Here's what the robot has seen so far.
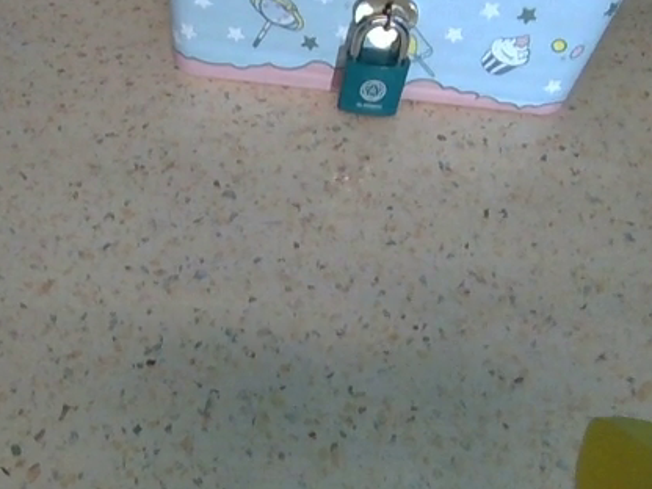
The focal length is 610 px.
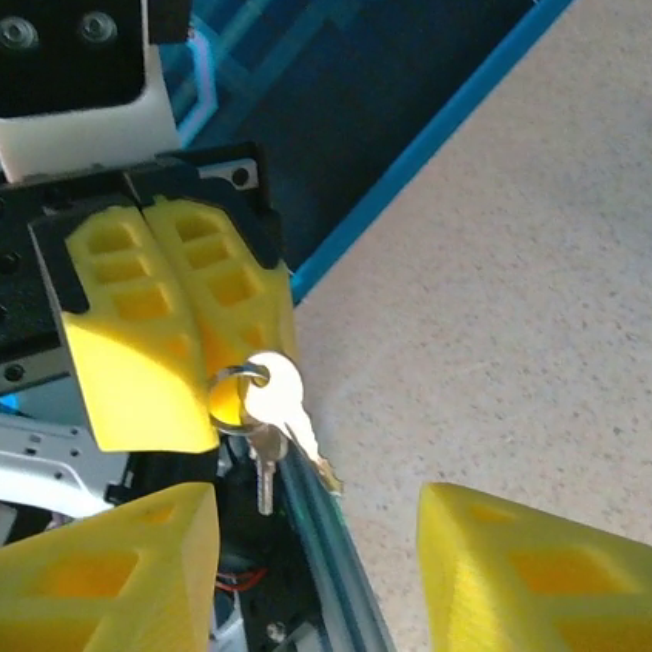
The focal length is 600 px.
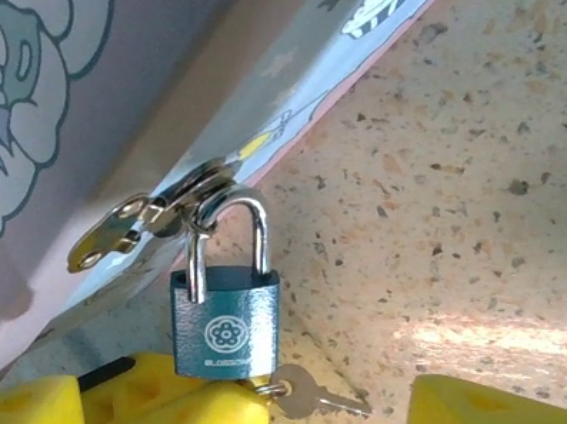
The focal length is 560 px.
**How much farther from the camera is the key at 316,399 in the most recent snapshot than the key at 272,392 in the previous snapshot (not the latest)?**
3.4 cm.

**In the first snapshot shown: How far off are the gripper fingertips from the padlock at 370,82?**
18.2 cm.

